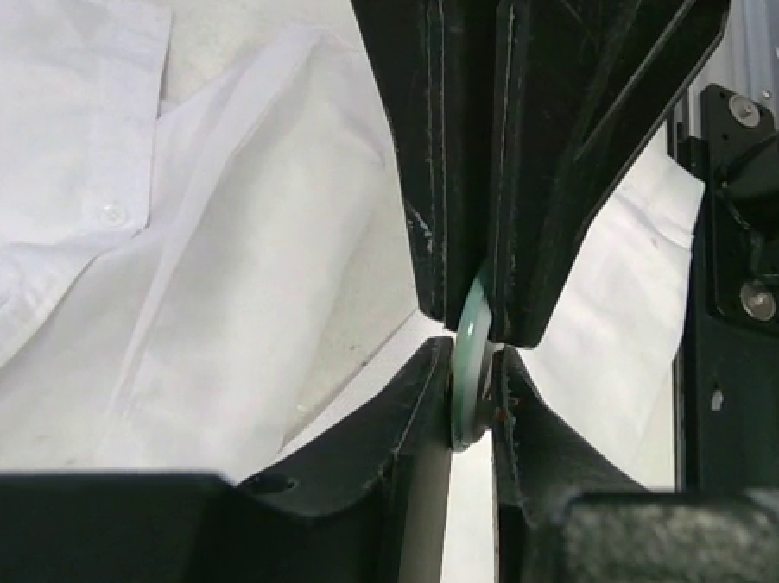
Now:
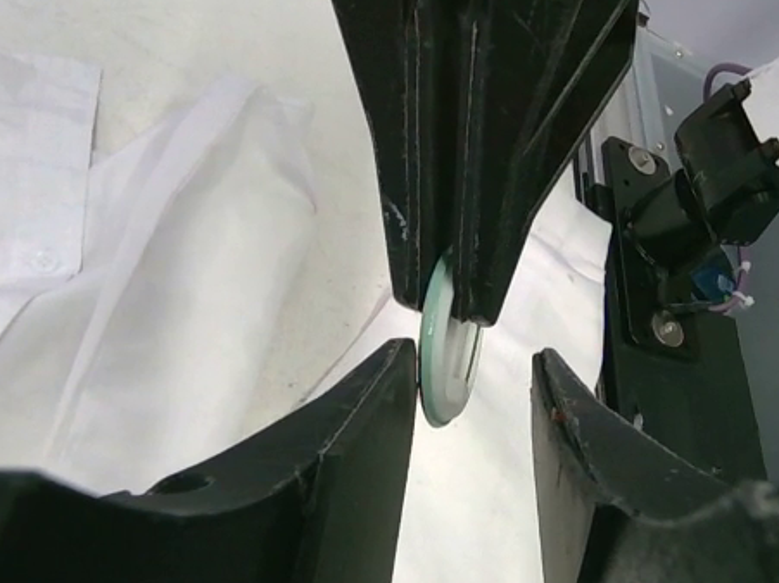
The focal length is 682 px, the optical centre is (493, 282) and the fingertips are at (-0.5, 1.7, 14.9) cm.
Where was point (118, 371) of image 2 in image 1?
[179, 332]
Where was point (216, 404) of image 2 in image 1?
[277, 368]
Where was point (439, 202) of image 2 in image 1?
[471, 212]
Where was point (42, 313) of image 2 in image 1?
[105, 272]
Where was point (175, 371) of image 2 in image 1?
[236, 333]
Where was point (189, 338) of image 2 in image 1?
[250, 300]
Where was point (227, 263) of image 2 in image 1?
[290, 221]
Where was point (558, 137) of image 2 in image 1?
[627, 125]
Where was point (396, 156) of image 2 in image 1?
[419, 158]
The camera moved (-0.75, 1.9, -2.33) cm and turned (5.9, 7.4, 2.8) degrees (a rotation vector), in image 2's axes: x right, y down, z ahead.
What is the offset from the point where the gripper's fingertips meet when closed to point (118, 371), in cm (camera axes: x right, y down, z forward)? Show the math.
In image 1: (179, 332)
Lens distortion: small
Without the rotation = (179, 332) rotated by (-5.9, -7.4, -2.8) degrees = (64, 429)
Shift in y = 429 − 371 = 58 px
Pixels from centre = 429 − 282 = 147 px
Depth = (focal length × move down − pixels from centre × move ahead) ÷ shift = (682 × 1.9 − 147 × (-2.33)) ÷ 58 = (1295.8 − (-342.51)) ÷ 58 = 1638.31 ÷ 58 = 28.2 cm
Right of the camera ≈ -15.7 cm
Down from the camera ≈ 3.8 cm
Offset = (right, down, depth) − fingertips = (-15.7, 3.8, 28.2) − (-0.5, 1.7, 14.9) = (-15.2, 2.1, 13.3) cm
Is that point where the fingertips would close? no
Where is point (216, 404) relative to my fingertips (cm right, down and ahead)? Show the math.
In image 1: (277, 368)
Lens distortion: small
Without the rotation = (277, 368) rotated by (-5.9, -7.4, -2.8) degrees = (176, 461)
Shift in y = 461 − 404 = 57 px
Pixels from centre = 461 − 282 = 179 px
Depth = (focal length × move down − pixels from centre × move ahead) ÷ shift = (682 × 1.9 − 179 × (-2.33)) ÷ 57 = (1295.8 − (-417.07)) ÷ 57 = 1712.87 ÷ 57 = 30.1 cm
Right of the camera ≈ -12.4 cm
Down from the camera ≈ 5.5 cm
Offset = (right, down, depth) − fingertips = (-12.4, 5.5, 30.1) − (-0.5, 1.7, 14.9) = (-11.9, 3.8, 15.2) cm
Is that point where the fingertips would close? no
